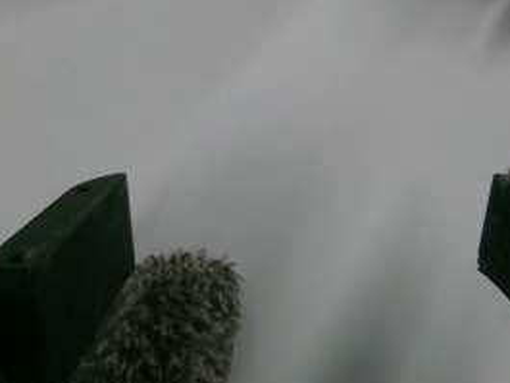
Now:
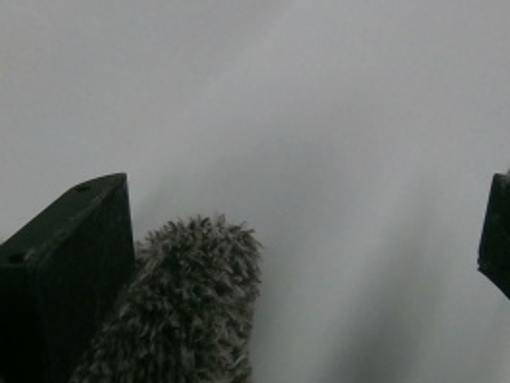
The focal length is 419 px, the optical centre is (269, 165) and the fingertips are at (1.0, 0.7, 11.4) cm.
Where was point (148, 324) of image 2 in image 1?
[125, 361]
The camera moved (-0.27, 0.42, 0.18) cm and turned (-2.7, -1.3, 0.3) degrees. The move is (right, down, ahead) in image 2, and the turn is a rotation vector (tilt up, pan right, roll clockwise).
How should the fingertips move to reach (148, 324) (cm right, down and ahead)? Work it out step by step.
Same point in image 1: (125, 361)
Lens distortion: small, but the shift is too small to rely on once the turn is undone
Depth by eye ≈ 8.9 cm
Right of the camera = (x − centre x) × depth / focal length = (148 − 269) × 8.9 / 419 = -2.6 cm
Down from the camera = (y − centre y) × depth / focal length = (324 − 165) × 8.9 / 419 = 3.4 cm
Offset = (right, down, depth) − fingertips = (-2.6, 3.4, 8.9) − (1.0, 0.7, 11.4) = (-3.6, 2.7, -2.5) cm
Would closing now pinch that exact spot? no
